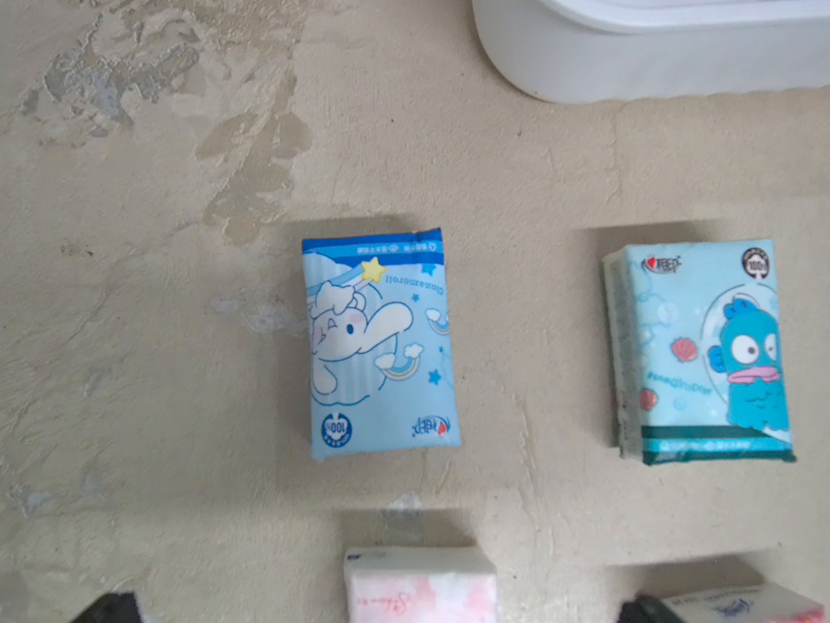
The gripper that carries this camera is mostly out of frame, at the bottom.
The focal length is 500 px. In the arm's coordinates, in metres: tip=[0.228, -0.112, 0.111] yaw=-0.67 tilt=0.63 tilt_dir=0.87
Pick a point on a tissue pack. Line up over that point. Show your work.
Tissue pack: pixel (417, 593)
Going straight down, the gripper lands at: (377, 519)
Error right in the image ~ 0.012 m
Error up in the image ~ -0.016 m
Image right, in the arm's axes = (cos(yaw), sin(yaw)) = (cos(-0.67), sin(-0.67)) = (0.784, -0.621)
Image up, in the arm's axes = (-sin(yaw), cos(yaw)) = (0.621, 0.784)
Move = error right * image right + error up * image up = 0.012 * (0.784, -0.621) + (-0.016) * (0.621, 0.784) = (-0.001, -0.020) m
New position = tip + move = (0.228, -0.112) + (-0.001, -0.020) = (0.227, -0.132) m
Distance to move = sqrt((-0.001)**2 + (-0.020)**2) = 0.02002 m
Lined up before moving (within 0.02 m)? 0.02002 >= 0.02, so no
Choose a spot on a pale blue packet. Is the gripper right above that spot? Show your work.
Pale blue packet: pixel (382, 362)
Going straight down, the gripper lands at: (377, 519)
Error right in the image ~ 0.001 m
Error up in the image ~ 0.053 m
Image right, in the arm's axes = (cos(yaw), sin(yaw)) = (cos(-0.67), sin(-0.67)) = (0.784, -0.621)
Image up, in the arm's axes = (-sin(yaw), cos(yaw)) = (0.621, 0.784)
Move = error right * image right + error up * image up = 0.001 * (0.784, -0.621) + 0.053 * (0.621, 0.784) = (0.034, 0.041) m
New position = tip + move = (0.228, -0.112) + (0.034, 0.041) = (0.262, -0.071) m
Distance to move = sqrt(0.034**2 + 0.041**2) = 0.053 m
Lined up (within 0.02 m)? 0.053 >= 0.02, so no
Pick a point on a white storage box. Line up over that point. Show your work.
White storage box: pixel (607, 16)
Going straight down, the gripper lands at: (377, 519)
Error right in the image ~ 0.068 m
Error up in the image ~ 0.146 m
Image right, in the arm's axes = (cos(yaw), sin(yaw)) = (cos(-0.67), sin(-0.67)) = (0.784, -0.621)
Image up, in the arm's axes = (-sin(yaw), cos(yaw)) = (0.621, 0.784)
Move = error right * image right + error up * image up = 0.068 * (0.784, -0.621) + 0.146 * (0.621, 0.784) = (0.144, 0.072) m
New position = tip + move = (0.228, -0.112) + (0.144, 0.072) = (0.372, -0.040) m
Distance to move = sqrt(0.144**2 + 0.072**2) = 0.161 m
Lined up before moving (within 0.02 m)? 0.161 >= 0.02, so no
